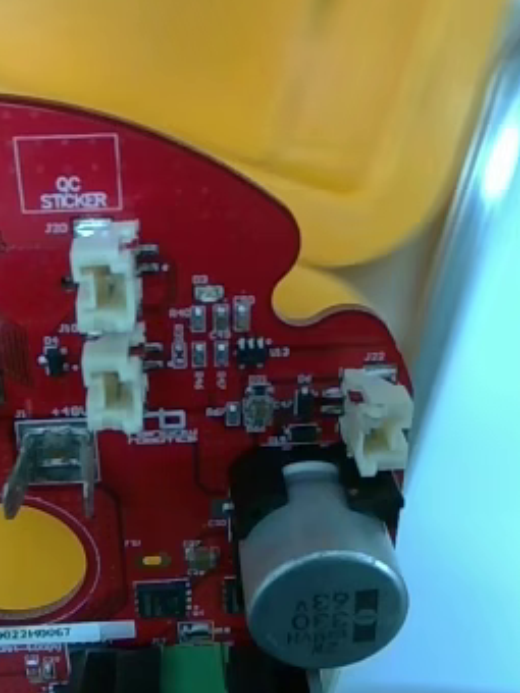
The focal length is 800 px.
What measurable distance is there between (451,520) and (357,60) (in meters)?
0.150

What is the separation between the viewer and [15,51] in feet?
0.668

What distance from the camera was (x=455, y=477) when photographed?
269 mm

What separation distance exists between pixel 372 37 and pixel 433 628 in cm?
19.3

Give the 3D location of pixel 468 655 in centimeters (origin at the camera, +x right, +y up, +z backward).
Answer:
(7.1, -10.6, -28.8)

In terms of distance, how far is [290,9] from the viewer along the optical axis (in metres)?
0.220

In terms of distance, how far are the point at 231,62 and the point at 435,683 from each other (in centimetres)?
21.8

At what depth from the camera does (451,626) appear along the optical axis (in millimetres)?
283

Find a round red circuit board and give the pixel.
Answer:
(43, 341)

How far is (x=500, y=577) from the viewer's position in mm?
283

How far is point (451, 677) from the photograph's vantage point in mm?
288

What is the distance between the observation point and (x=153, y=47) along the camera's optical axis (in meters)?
0.213

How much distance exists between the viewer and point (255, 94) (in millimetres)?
223

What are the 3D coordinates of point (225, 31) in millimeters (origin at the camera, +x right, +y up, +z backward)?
(-10, 87, -217)
